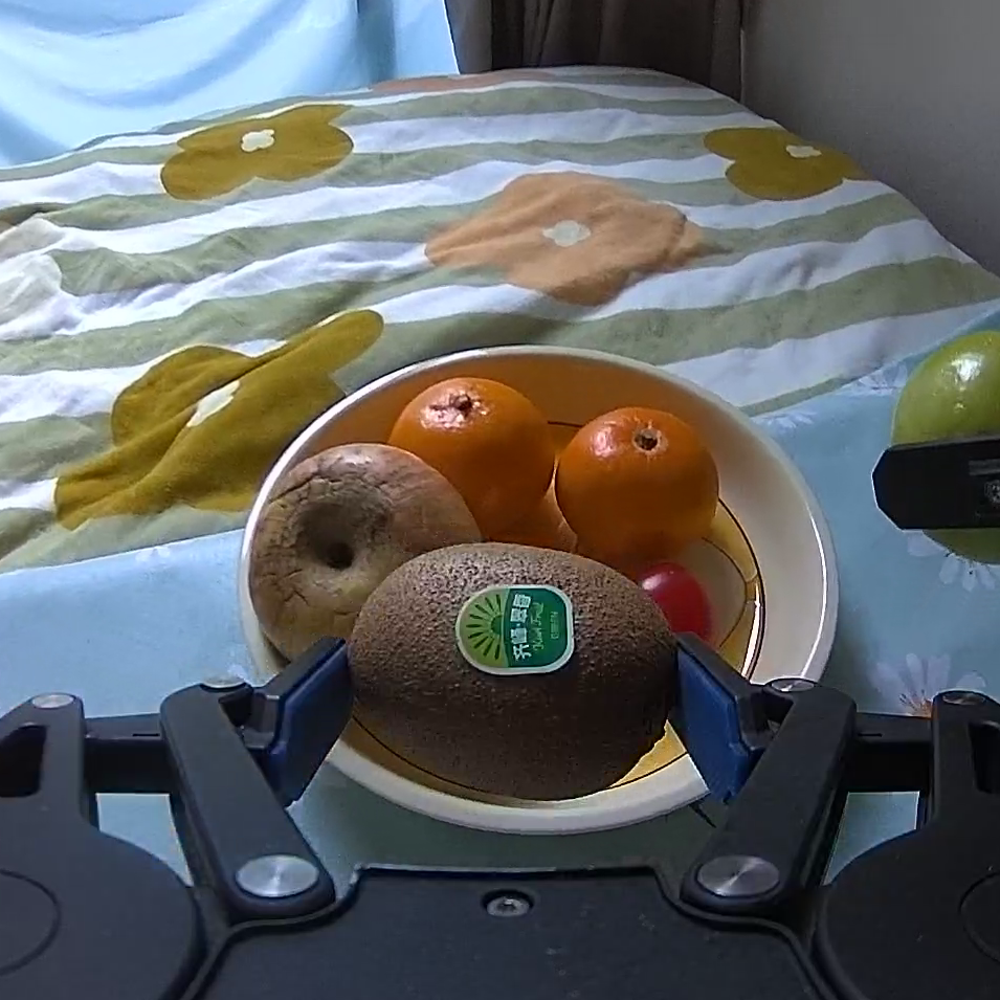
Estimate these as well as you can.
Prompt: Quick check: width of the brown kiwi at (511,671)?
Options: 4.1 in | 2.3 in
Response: 2.3 in

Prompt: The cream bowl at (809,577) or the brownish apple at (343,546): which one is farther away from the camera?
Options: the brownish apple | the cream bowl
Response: the cream bowl

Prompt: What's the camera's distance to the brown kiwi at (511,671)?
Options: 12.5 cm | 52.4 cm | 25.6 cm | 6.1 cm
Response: 12.5 cm

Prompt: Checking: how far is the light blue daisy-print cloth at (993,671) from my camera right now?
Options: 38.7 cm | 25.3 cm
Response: 25.3 cm

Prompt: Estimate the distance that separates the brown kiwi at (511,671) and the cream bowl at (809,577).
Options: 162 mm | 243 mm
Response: 162 mm

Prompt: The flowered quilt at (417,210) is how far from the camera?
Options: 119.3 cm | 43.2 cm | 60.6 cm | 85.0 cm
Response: 85.0 cm

